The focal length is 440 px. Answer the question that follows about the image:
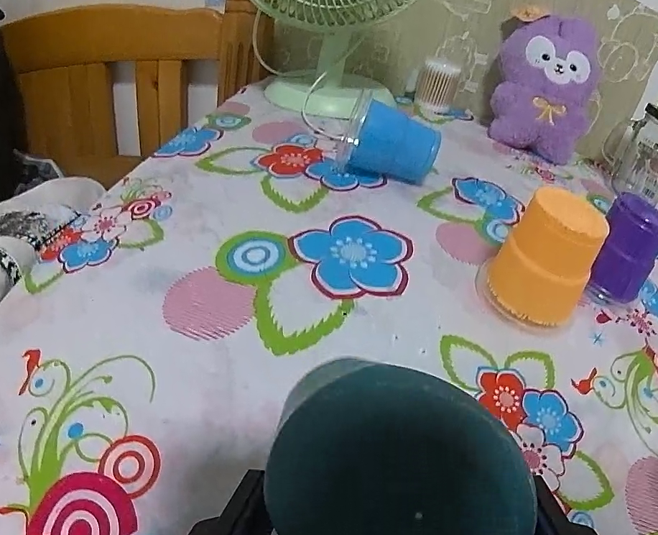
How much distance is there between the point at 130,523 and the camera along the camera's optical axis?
0.495ft

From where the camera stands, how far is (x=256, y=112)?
0.511 metres

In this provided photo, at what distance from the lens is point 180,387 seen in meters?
0.209

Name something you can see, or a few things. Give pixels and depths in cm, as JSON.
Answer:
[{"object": "purple plush toy", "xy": [545, 77], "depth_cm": 48.9}, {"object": "blue cup", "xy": [391, 143], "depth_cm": 36.9}, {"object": "purple cup", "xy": [631, 249], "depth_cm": 28.2}, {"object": "orange cup", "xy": [549, 264], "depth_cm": 24.2}, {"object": "dark teal cup", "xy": [399, 490], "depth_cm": 7.9}, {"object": "cotton-swab pot", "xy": [437, 84], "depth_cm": 57.6}]

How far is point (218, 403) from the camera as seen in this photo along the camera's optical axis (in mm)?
204

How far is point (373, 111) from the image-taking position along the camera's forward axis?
1.196 feet

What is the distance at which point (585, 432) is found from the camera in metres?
0.209

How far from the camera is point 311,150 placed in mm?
435

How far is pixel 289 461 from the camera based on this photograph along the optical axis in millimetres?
86

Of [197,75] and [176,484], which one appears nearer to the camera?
[176,484]

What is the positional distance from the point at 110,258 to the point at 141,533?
189 mm

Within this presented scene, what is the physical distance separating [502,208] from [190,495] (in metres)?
0.357

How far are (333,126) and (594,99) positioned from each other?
0.408m

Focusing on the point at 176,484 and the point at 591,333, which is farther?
the point at 591,333

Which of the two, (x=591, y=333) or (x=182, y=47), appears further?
(x=182, y=47)

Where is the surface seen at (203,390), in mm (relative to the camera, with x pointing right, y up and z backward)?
(-64, -58, -209)

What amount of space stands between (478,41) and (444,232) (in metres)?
0.402

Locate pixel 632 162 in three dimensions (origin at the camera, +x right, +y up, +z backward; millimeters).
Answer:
(391, 164, -480)
